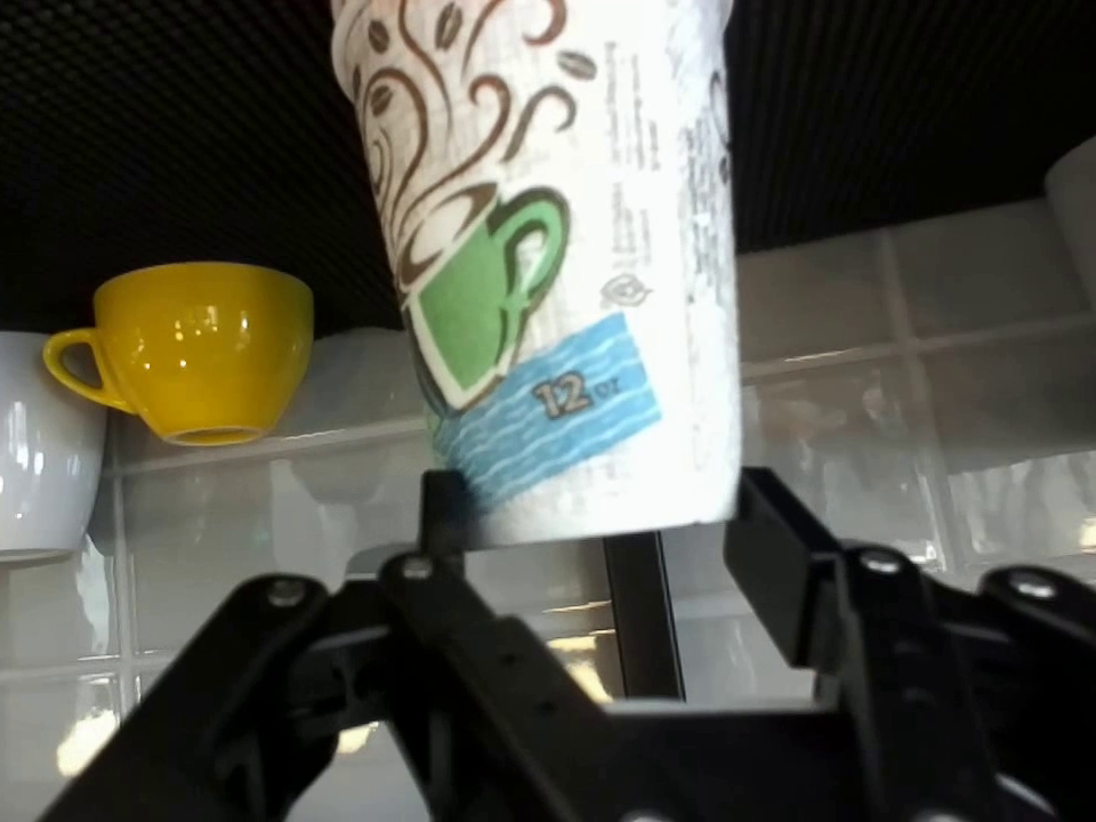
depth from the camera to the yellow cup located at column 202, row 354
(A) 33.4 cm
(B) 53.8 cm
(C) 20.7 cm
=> (A) 33.4 cm
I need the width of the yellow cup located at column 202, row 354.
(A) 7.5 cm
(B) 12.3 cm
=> (A) 7.5 cm
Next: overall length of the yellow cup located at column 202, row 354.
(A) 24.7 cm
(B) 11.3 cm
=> (B) 11.3 cm
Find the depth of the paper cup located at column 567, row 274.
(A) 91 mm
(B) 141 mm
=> (B) 141 mm
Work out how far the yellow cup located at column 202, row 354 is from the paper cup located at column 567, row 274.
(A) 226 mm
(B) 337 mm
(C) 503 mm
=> (A) 226 mm
